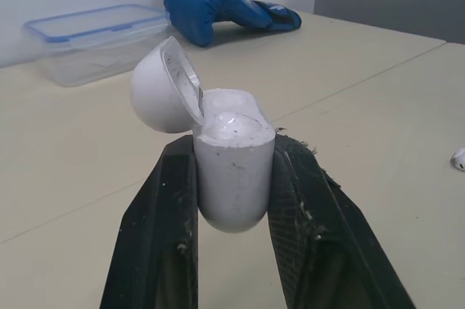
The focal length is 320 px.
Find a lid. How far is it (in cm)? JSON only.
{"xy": [167, 93], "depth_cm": 7.3}
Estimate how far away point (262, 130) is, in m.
0.079
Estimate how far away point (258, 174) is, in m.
0.076
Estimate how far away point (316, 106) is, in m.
0.378
